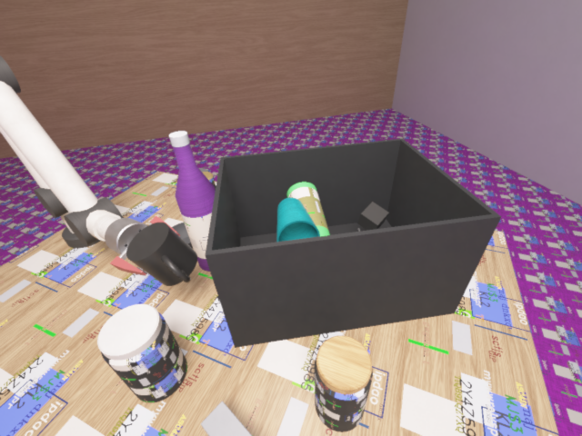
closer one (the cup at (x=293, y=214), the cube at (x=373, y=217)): The cup
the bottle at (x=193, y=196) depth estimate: 52.0 cm
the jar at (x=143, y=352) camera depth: 35.8 cm
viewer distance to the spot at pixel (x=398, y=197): 66.2 cm
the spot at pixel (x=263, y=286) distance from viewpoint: 40.3 cm
